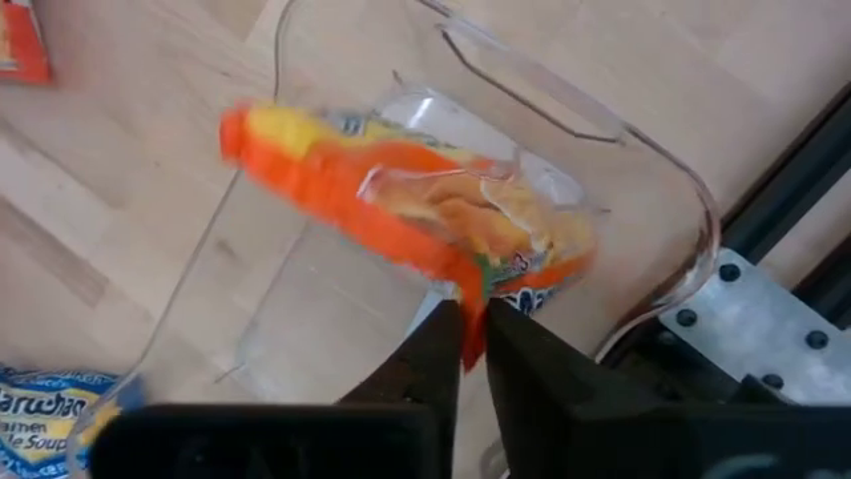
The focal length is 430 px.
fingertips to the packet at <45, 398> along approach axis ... 13.0cm
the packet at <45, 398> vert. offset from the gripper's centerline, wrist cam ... 13.9cm down
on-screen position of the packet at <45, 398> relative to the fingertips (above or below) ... below
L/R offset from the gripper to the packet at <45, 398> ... 26.2cm left
